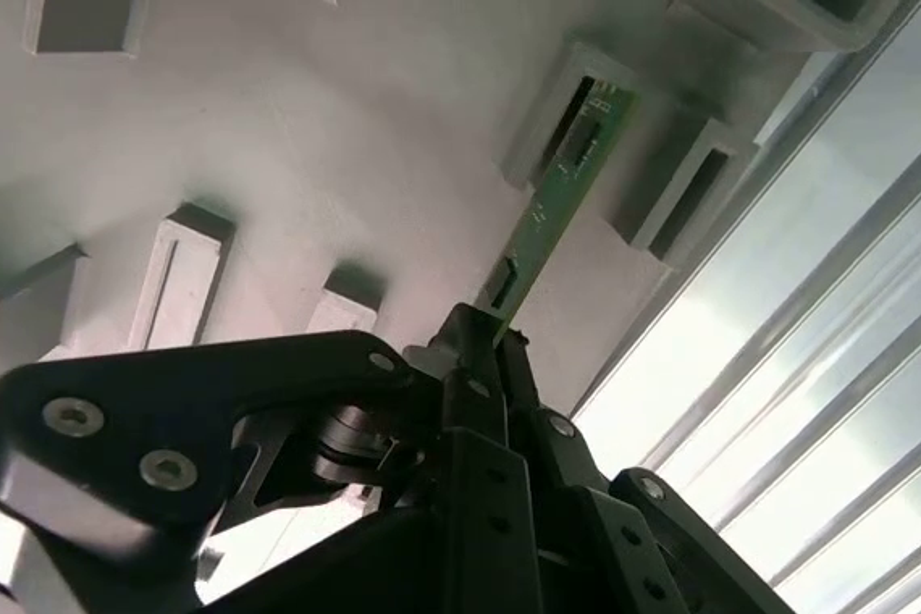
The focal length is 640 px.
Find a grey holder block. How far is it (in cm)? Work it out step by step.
Pixel: (682, 186)
Edge pixels: (642, 248), (721, 125)
Apparent span = √((721 - 642)² + (248 - 125)²) = 146 px
True span ≈ 3.4 cm
Distance from the camera = focal length · true span / apparent span = 640 · 3.4 / 146 = 14.9 cm
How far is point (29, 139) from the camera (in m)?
0.175
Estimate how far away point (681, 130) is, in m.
0.170
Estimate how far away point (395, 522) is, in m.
0.087
